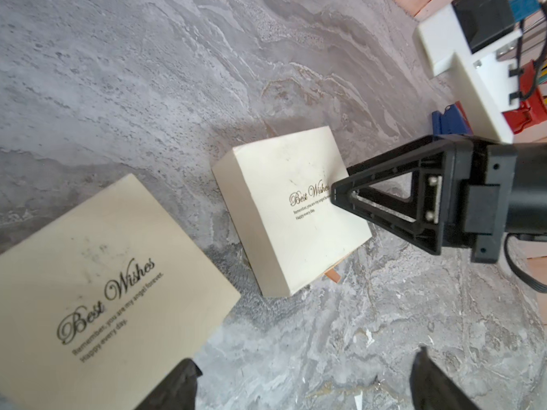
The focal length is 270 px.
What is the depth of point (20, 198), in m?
0.128
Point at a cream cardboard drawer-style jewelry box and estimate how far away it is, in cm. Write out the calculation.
Pixel: (276, 175)
Endpoints: (267, 139), (321, 274)
Size in pixels = √((321 − 267)² + (274 − 139)²) = 145 px
True size ≈ 9.0 cm
Depth = focal length × true size ÷ size in pixels = 270 × 9.0 ÷ 145 = 16.8 cm
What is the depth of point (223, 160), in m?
0.173
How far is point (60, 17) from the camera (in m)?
0.155
